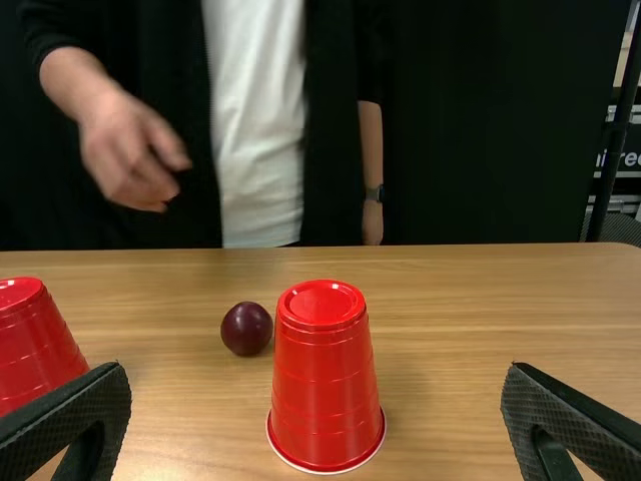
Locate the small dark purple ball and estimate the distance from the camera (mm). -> (246, 330), 374 millimetres
